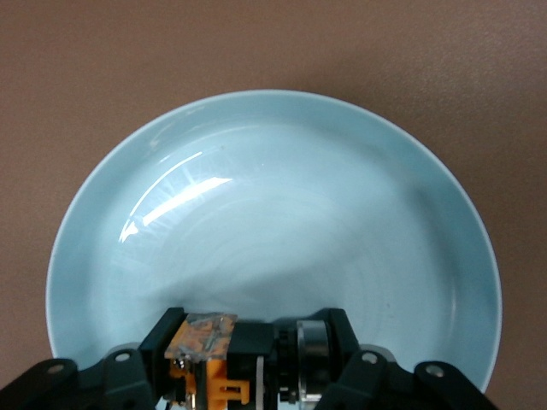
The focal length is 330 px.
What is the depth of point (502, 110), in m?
0.141
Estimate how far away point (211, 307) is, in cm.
15.2
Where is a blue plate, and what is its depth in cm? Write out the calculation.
Location: (268, 205)
Endpoints: (63, 221), (491, 246)
Size in pixels = √((491 − 63)² + (246 − 221)²) = 429 px
Actual size ≈ 16.9 cm
Depth = focal length × actual size ÷ size in pixels = 330 × 16.9 ÷ 429 = 13.0 cm
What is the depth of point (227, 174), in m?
0.141
